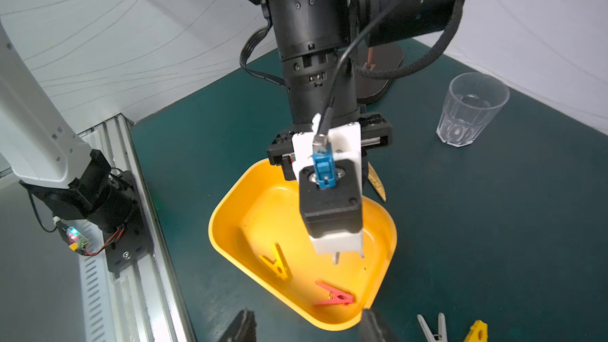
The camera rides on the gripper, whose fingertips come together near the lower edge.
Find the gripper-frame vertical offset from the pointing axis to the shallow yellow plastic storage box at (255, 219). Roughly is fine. 13 cm down
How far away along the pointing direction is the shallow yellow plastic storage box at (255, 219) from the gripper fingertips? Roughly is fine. 29 cm
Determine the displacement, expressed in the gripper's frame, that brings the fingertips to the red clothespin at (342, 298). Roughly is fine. 6 cm right; 18 cm down; 17 cm forward
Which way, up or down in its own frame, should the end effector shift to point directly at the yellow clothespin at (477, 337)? down
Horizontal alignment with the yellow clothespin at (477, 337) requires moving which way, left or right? right
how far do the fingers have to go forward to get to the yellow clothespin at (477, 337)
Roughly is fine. 12 cm
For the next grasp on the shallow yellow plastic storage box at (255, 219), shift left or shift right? left
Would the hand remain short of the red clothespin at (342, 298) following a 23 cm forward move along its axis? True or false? false
